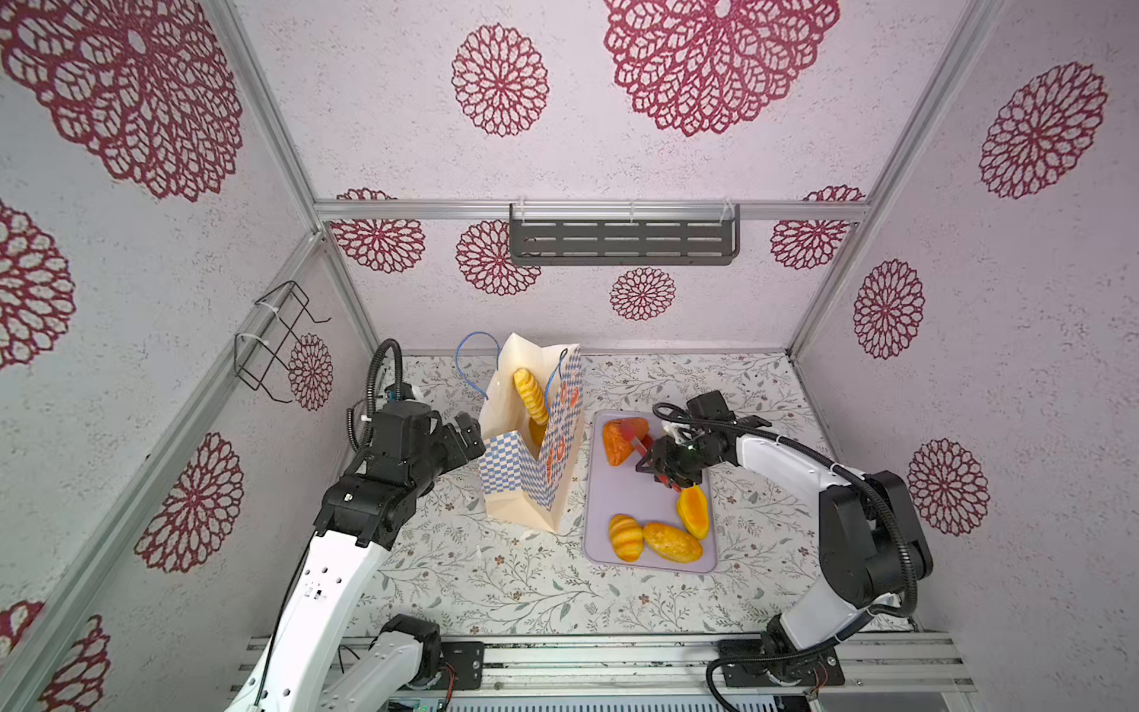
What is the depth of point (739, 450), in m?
0.661
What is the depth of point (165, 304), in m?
0.616
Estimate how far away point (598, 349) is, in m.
1.280
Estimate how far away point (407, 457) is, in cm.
52.5
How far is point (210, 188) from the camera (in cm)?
69.4
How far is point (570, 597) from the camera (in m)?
0.829
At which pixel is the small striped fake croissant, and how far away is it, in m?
(626, 535), 0.867 m
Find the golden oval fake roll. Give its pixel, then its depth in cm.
(670, 543), 84.3 cm
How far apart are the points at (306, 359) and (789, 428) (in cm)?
112.6
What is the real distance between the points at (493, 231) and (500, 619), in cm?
80.9
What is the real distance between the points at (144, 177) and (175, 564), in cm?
53.5
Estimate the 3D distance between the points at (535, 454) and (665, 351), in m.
0.684
